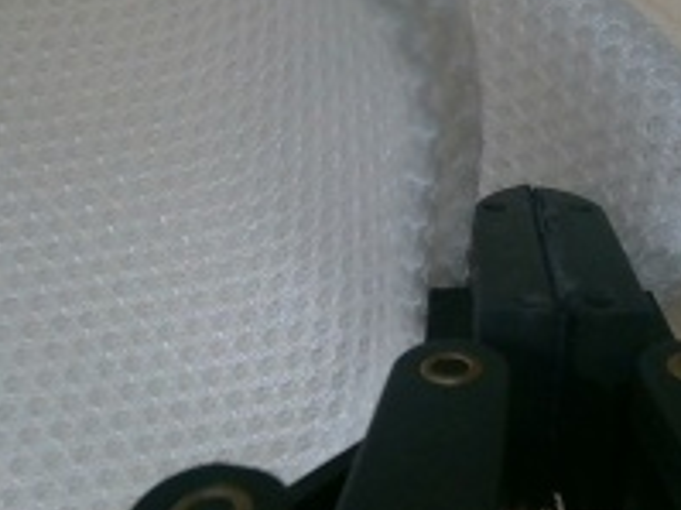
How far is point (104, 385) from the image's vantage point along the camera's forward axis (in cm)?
11.1

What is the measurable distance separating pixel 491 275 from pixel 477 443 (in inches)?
0.96

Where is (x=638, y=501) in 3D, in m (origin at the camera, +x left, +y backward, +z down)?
(-0.029, -0.071, 0.024)

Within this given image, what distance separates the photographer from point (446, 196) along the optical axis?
10.2 cm

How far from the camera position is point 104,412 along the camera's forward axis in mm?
110

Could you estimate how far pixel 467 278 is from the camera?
0.098 m

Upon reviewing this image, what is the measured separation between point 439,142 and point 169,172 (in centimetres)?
4.5

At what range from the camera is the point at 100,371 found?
0.112 metres

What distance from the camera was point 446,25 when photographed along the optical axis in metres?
0.107

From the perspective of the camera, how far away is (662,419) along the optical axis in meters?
0.062

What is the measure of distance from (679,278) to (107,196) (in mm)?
87

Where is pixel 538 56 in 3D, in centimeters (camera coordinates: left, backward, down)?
(-2.8, -10.0, -2.8)

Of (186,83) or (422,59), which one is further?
(186,83)

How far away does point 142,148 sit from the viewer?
0.126m

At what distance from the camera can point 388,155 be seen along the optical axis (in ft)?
0.355

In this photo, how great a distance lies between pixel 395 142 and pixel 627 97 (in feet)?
0.111

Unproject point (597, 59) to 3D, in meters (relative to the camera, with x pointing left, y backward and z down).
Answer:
(-0.035, -0.096, -0.027)

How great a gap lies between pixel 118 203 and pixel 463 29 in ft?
0.198

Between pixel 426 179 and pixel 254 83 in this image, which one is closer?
pixel 426 179

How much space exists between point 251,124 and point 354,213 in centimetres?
2.6
